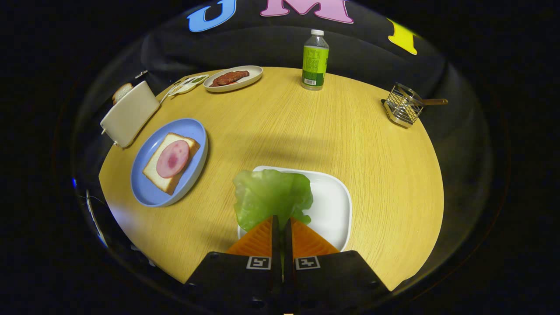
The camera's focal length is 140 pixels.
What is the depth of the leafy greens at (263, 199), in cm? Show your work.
Actual size ~ 9.0 cm
Edges: (236, 201), (313, 198)
Size in the image = sqrt((313 - 236)**2 + (201 - 198)**2) = 77 px
Distance = focal length * actual size / size in the image = 140 * 9.0 / 77 = 16.4 cm
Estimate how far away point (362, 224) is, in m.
0.17
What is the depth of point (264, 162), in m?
0.23
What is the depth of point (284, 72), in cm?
42.2
